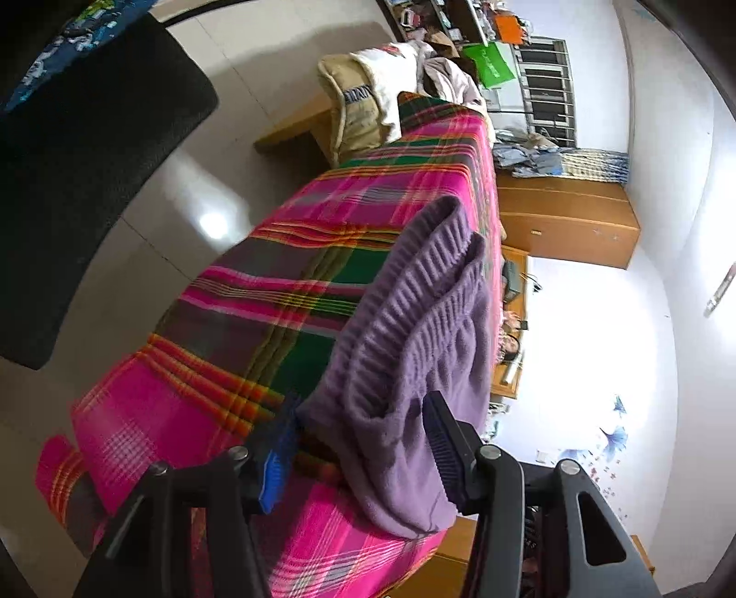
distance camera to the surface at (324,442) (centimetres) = 10.5
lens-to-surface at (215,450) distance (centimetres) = 11.9
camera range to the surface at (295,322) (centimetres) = 15.5
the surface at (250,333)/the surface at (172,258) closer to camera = surface at (250,333)
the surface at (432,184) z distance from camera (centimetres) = 22.6
